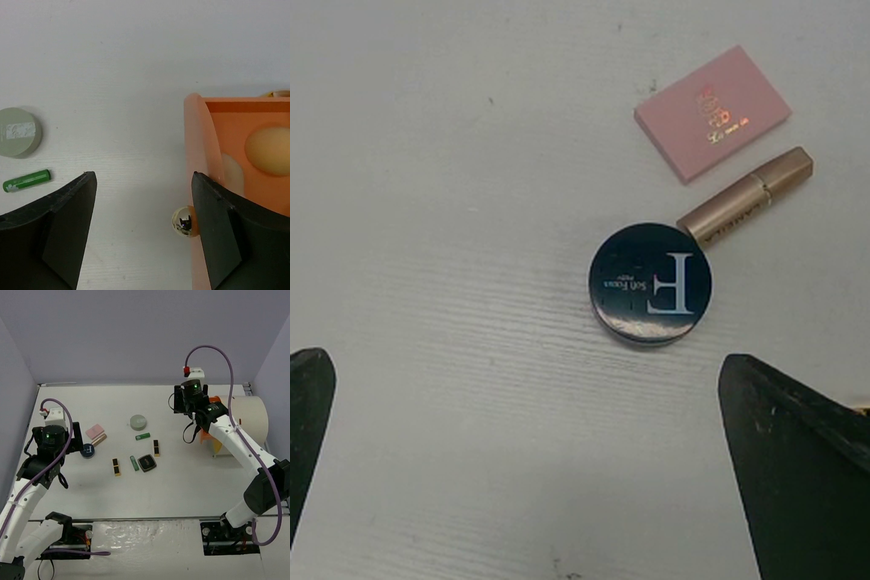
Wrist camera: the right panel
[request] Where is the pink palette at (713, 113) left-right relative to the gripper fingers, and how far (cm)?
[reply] 9.7 cm to the right
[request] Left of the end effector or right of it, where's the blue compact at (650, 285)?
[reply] right
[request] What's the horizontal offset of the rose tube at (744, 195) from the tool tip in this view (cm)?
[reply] 10.9 cm to the right
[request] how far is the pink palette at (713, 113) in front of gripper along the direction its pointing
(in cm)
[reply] 23.2 cm
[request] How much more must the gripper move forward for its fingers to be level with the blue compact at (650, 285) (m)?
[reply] 0.134 m
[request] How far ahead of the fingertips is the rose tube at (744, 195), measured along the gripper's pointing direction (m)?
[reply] 0.182 m
